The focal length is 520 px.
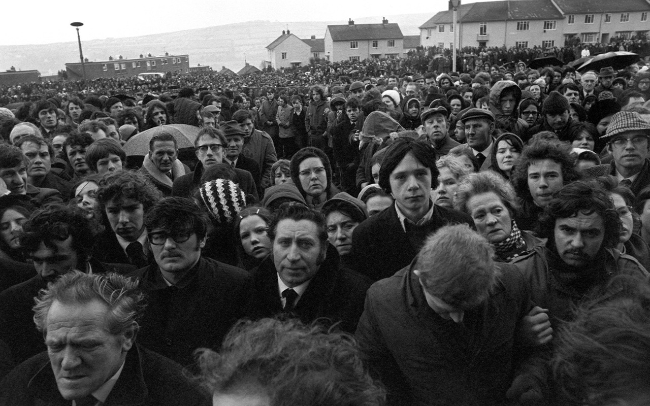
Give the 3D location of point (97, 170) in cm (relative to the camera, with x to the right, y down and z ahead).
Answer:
(-220, -32, 499)

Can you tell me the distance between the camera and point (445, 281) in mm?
2043

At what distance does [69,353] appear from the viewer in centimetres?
210

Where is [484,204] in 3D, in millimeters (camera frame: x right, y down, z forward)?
(1051, 8, 3408)

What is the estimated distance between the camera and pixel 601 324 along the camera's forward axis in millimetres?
1487

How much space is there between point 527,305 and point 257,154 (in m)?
5.34

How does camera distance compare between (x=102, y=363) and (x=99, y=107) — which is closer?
(x=102, y=363)

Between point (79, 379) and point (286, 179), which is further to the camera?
point (286, 179)

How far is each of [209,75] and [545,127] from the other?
3497cm

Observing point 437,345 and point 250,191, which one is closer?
point 437,345

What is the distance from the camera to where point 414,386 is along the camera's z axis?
2.27m

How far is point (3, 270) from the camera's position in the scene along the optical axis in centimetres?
332

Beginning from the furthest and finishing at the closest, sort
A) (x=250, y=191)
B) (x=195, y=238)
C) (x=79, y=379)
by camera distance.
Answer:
(x=250, y=191) > (x=195, y=238) > (x=79, y=379)

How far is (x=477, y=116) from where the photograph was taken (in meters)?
5.67

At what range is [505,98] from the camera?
680cm

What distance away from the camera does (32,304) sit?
2.90 metres

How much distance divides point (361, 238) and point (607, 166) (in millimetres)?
2212

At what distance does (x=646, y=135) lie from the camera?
14.9 ft

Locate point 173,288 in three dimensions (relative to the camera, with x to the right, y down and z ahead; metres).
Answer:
(-0.87, 0.49, 2.98)

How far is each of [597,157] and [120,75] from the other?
5368 cm

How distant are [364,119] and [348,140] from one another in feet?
1.82

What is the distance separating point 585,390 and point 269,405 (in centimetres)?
90

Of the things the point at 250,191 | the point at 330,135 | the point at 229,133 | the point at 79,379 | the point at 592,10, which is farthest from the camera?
the point at 592,10
